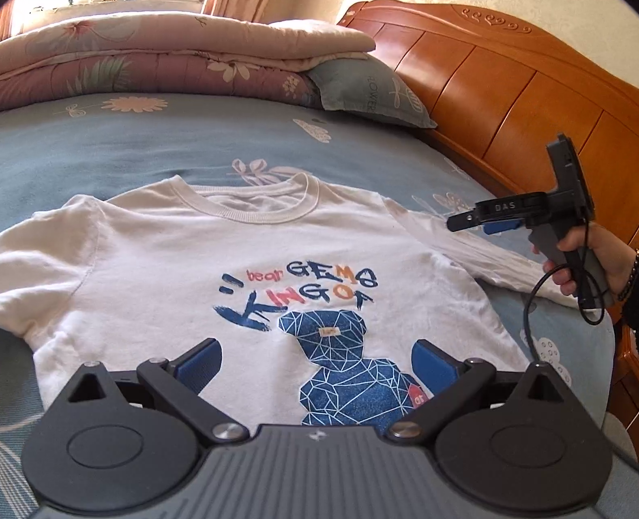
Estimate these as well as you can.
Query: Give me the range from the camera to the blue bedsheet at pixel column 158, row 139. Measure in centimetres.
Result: 38.4 centimetres.
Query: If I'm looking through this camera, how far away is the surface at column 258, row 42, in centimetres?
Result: 66.8 centimetres.
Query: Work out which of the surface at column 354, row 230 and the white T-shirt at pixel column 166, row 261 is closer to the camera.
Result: The white T-shirt at pixel column 166, row 261.
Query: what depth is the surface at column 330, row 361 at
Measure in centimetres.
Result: 19.9 centimetres.
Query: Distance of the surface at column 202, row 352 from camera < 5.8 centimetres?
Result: No.
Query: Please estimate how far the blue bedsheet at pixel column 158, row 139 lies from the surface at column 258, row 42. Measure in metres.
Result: 0.512 metres.
